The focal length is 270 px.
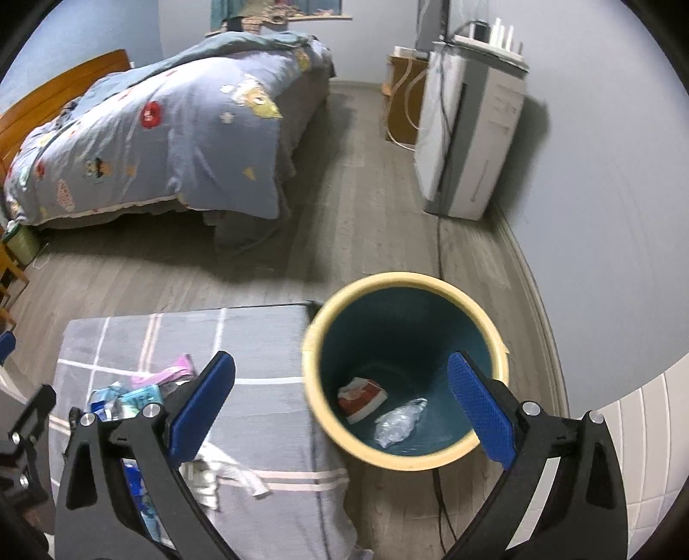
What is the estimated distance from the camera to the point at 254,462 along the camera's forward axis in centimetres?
23.7

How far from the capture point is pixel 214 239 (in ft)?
2.36

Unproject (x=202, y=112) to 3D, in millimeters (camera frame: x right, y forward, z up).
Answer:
(-302, 429, 368)

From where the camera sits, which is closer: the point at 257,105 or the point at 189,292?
the point at 257,105

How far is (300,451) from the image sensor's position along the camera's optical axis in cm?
24.8

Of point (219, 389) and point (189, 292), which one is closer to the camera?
point (219, 389)

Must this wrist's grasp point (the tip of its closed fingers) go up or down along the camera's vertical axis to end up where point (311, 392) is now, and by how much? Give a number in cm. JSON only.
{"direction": "down", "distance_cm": 8.0}

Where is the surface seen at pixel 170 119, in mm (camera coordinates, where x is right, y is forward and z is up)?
(-398, 435, 379)

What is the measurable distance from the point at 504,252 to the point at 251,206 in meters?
0.79

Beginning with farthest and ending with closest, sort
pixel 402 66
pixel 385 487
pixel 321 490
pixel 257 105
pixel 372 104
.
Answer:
pixel 372 104 > pixel 402 66 > pixel 257 105 > pixel 385 487 > pixel 321 490

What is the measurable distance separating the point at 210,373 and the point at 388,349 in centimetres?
42.7

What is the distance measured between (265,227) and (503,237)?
2.563ft

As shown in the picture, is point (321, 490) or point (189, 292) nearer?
point (321, 490)

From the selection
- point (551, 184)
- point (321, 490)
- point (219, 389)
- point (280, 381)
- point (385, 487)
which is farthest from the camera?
point (551, 184)

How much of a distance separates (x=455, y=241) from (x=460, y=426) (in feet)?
2.12

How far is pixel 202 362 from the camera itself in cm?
31.0

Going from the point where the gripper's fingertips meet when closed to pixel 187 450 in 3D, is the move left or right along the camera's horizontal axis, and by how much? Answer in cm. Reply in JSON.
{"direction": "left", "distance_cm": 4.7}

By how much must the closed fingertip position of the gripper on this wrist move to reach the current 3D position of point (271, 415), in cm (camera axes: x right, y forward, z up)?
(-8.2, 14.5, -12.0)

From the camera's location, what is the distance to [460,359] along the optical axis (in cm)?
9.6

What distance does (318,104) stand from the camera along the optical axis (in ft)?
4.53

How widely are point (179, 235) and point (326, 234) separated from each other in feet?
1.70

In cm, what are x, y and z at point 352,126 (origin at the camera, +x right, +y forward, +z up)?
(6.6, 143.4, 96.5)

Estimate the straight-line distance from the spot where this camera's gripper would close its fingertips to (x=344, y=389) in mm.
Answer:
396

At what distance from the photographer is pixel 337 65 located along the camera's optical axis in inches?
84.80

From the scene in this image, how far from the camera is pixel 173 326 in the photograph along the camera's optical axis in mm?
339

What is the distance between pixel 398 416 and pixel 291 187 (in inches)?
33.77

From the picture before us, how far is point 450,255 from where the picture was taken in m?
0.77
